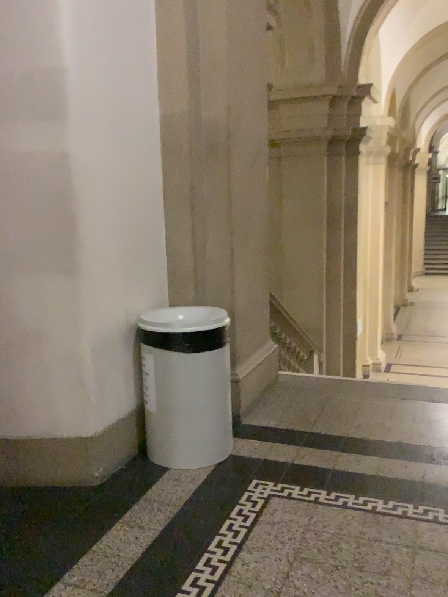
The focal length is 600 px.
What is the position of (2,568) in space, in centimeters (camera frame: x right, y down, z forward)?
(-79, 97, 214)

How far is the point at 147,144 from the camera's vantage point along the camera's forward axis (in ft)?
10.2

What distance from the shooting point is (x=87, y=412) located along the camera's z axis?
274 centimetres

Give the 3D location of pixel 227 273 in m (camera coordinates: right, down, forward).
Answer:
(0.02, -0.15, 3.46)

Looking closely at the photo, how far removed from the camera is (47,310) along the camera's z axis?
265 centimetres

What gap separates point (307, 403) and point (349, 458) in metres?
0.79

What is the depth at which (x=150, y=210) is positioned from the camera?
10.4 feet

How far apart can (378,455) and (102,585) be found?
60.5 inches

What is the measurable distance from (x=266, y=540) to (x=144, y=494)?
643mm

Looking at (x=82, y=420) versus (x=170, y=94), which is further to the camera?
(x=170, y=94)

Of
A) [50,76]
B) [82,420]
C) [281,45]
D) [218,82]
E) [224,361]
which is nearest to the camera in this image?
[50,76]

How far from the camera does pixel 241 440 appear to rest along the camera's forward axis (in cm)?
323

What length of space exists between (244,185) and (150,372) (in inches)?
51.4

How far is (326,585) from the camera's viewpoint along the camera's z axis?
2.01 m

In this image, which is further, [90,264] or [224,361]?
[224,361]

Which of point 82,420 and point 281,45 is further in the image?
point 281,45

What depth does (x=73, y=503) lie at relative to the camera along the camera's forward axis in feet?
8.55

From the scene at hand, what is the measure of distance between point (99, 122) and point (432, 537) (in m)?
2.17

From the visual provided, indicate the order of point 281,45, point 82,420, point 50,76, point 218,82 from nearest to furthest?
1. point 50,76
2. point 82,420
3. point 218,82
4. point 281,45

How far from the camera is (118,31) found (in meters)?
2.84

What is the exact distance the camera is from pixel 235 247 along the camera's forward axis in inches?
138

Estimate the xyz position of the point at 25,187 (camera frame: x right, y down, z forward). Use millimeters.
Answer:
(-852, -475, 2562)

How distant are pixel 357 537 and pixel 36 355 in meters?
1.56
